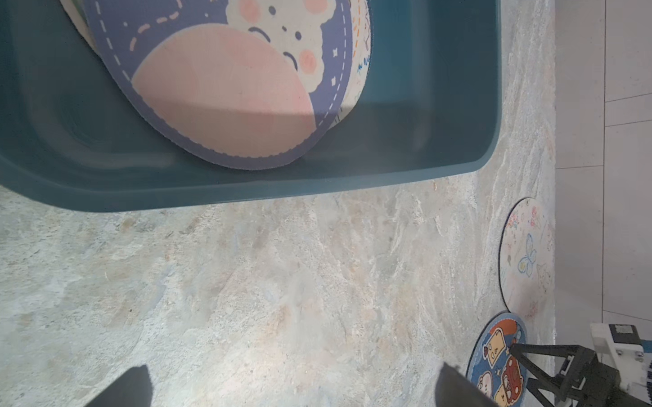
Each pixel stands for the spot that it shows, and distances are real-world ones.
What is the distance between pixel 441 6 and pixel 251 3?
19.3 centimetres

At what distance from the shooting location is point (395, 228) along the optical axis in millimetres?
308

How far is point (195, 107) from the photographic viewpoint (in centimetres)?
17.5

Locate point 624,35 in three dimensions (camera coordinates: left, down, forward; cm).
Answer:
(-45.2, -24.1, 50.5)

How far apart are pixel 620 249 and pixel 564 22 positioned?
1.200 ft

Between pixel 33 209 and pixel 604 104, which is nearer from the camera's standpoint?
pixel 33 209

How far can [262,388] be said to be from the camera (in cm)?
22.6

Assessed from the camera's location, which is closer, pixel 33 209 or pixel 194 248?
pixel 33 209

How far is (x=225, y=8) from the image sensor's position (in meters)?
0.180

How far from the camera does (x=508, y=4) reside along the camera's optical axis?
1.408ft

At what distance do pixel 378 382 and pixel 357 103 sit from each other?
0.817 feet

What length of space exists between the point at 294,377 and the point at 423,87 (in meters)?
0.276

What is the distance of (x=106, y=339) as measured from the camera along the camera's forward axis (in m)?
0.162

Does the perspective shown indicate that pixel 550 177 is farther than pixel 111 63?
Yes

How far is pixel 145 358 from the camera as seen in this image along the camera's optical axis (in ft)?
0.575

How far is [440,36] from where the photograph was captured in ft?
0.974

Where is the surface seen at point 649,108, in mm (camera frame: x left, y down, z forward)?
(-479, -134, 497)
